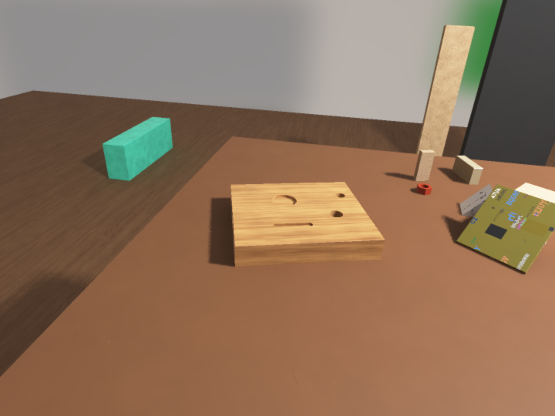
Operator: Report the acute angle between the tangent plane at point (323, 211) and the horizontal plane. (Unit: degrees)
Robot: 0°.
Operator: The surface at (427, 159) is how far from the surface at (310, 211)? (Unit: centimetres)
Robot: 34.4 centimetres.
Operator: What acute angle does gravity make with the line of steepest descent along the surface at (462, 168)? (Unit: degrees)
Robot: 0°.
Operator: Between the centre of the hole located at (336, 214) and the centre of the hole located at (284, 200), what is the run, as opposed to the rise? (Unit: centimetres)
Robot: 9.3 centimetres.
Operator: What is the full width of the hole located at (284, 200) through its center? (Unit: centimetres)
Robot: 4.3 centimetres.
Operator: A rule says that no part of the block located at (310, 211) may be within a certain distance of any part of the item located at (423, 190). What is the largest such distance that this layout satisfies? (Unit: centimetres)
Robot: 16.2 centimetres.
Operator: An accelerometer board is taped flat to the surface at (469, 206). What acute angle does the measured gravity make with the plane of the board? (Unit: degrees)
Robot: 38°.
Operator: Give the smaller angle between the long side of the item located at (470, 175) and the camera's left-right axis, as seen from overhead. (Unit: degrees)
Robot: 86°.
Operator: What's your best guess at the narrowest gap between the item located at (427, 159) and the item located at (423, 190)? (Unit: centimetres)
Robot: 4.0 centimetres.
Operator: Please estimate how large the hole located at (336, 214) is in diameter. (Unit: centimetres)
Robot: 2.2 centimetres.
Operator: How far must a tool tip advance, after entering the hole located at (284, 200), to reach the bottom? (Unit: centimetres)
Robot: 0.5 centimetres.
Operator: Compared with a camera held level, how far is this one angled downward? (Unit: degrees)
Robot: 28°.
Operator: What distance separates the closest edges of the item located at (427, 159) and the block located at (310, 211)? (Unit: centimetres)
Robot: 19.9 centimetres.
